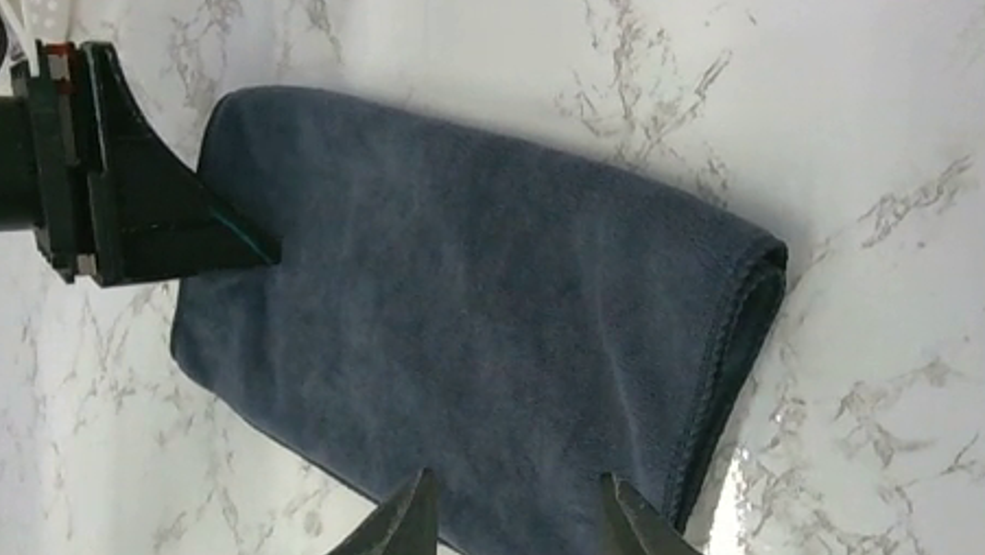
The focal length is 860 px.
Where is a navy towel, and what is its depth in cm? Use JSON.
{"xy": [512, 317], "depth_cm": 34.9}
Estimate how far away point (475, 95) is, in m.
0.372
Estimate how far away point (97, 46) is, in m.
0.339
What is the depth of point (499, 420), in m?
0.353
